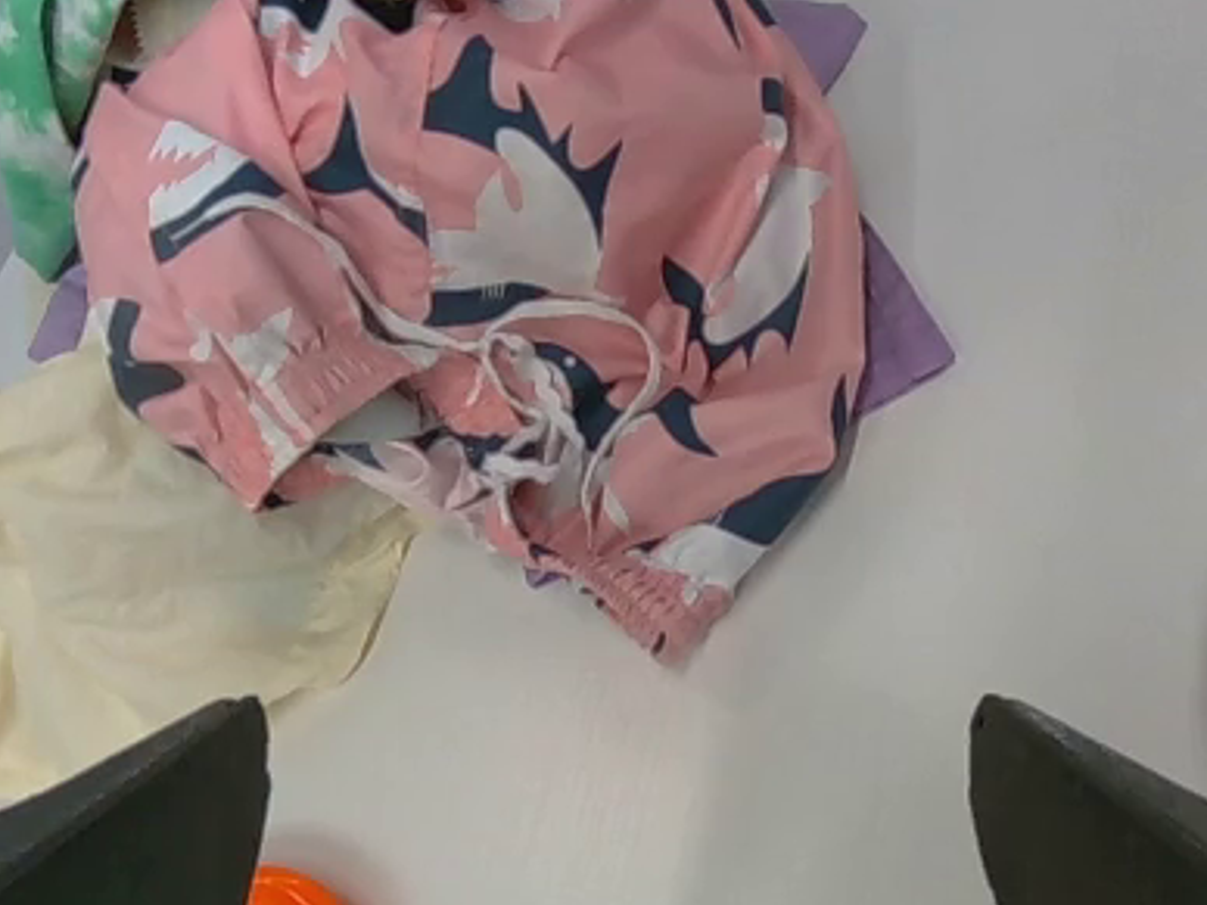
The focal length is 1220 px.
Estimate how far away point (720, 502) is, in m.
0.428
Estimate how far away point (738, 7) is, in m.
0.439
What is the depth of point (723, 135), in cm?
43.5
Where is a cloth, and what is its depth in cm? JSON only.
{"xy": [405, 169], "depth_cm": 42.7}
